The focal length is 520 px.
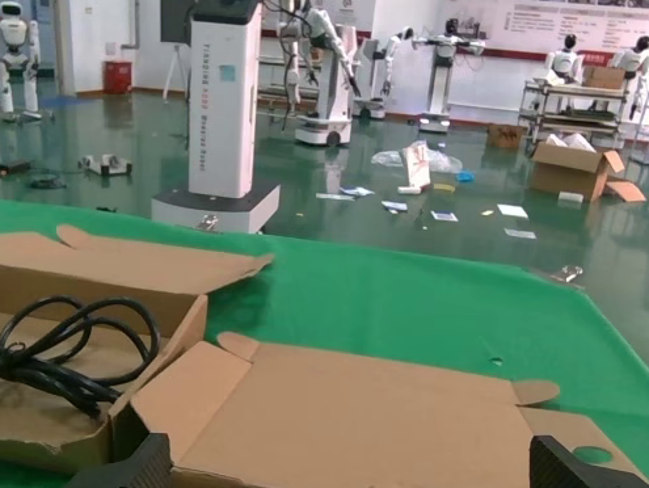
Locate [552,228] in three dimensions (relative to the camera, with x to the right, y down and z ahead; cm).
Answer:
(160.8, -10.8, 365.3)

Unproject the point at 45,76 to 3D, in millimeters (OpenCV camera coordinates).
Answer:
(-3457, -2070, 6178)

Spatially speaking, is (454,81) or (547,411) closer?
(547,411)

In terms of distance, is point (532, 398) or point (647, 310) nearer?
point (532, 398)

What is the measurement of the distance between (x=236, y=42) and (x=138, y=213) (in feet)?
4.41

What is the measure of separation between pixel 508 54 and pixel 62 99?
578.2cm

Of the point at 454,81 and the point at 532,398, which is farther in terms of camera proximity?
the point at 454,81

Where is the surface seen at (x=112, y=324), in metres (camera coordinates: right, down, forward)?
(-0.183, 0.069, 0.438)

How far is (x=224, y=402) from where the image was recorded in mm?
375

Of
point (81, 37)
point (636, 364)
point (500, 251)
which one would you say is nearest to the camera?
point (636, 364)

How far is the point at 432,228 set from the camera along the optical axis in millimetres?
3395

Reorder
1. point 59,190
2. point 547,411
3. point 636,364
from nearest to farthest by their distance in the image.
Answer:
1. point 547,411
2. point 636,364
3. point 59,190

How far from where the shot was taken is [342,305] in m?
0.60

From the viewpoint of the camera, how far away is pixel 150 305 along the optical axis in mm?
495

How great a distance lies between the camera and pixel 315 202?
368.3cm

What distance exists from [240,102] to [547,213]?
265.2cm

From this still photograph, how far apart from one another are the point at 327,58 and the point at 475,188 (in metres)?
2.30

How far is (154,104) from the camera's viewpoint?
23.620ft

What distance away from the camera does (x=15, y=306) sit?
1.675ft

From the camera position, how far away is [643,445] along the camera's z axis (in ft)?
1.39

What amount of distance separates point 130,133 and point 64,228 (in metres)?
5.13

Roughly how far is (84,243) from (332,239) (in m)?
2.38

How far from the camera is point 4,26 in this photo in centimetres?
516.8
